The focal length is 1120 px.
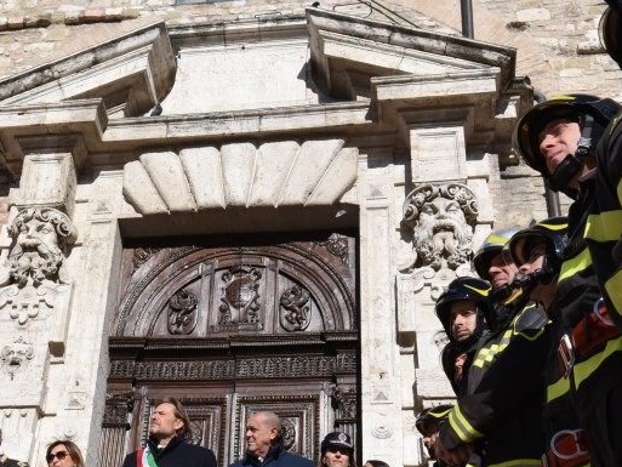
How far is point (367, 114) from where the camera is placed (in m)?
10.1

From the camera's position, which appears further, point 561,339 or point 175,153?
point 175,153

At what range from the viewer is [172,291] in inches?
398

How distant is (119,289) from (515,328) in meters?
6.28

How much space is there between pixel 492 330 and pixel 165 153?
6148 mm

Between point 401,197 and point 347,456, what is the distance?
11.0 feet

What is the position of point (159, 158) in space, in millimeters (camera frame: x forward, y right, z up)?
(10374, -1412, 702)

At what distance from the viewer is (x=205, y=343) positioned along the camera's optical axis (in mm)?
9710

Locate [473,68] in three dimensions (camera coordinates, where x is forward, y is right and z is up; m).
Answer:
(9.90, 1.36, 1.39)

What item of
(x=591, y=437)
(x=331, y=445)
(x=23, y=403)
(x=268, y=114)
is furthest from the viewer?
(x=268, y=114)

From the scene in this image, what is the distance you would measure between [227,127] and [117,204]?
124 centimetres

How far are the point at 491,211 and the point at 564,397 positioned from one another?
20.0ft

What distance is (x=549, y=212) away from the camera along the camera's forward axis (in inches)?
392

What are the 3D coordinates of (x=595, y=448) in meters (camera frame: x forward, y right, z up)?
(2.87, 0.70, -0.54)

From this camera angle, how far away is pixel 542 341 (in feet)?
13.9

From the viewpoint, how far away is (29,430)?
8590mm

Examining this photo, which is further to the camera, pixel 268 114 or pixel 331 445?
pixel 268 114

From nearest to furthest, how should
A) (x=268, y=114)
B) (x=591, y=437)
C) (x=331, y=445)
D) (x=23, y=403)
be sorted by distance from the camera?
(x=591, y=437) → (x=331, y=445) → (x=23, y=403) → (x=268, y=114)

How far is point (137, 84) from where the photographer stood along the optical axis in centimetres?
1051

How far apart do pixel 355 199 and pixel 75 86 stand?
2826 mm

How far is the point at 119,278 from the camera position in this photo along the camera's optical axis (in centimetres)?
1012

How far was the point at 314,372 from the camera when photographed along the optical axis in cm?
948
